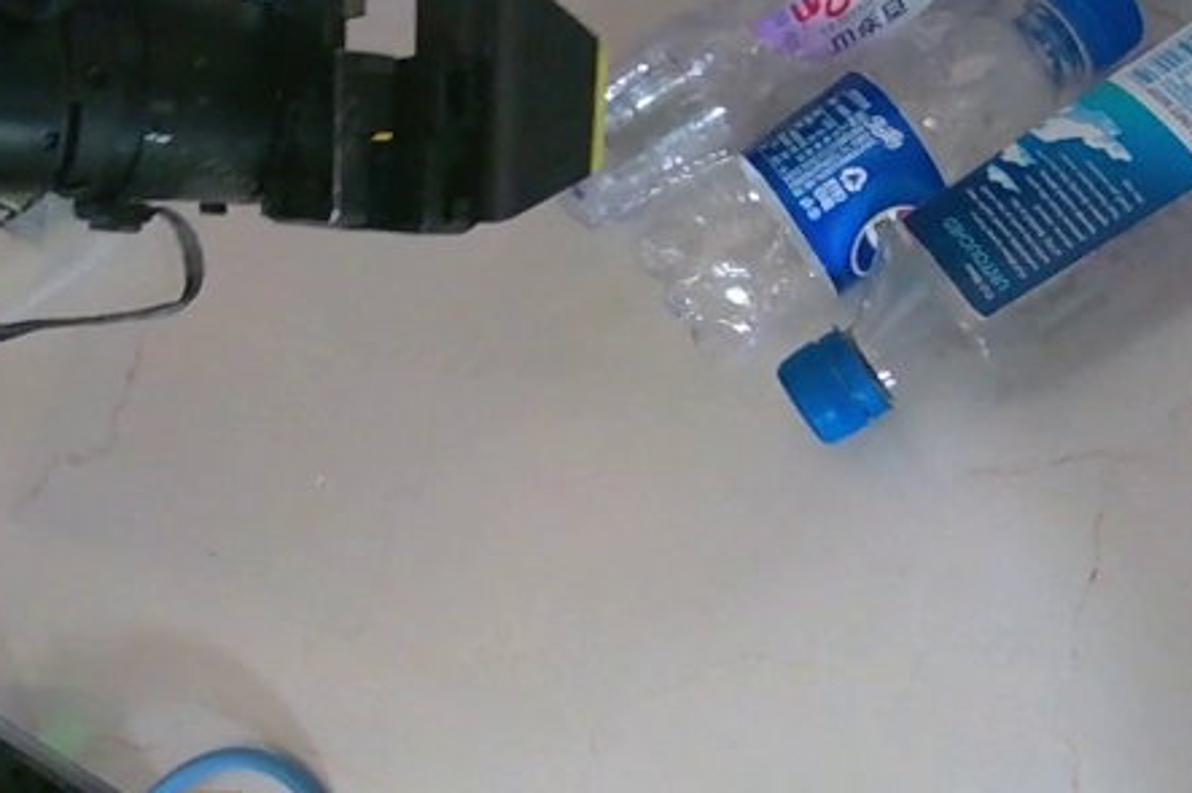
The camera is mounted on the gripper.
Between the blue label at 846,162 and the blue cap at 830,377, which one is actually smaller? blue cap
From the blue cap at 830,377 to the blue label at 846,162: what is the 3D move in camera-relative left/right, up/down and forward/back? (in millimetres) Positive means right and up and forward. [+5, +63, -1]
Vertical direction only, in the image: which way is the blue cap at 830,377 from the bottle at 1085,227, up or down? down
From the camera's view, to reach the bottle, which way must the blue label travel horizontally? right
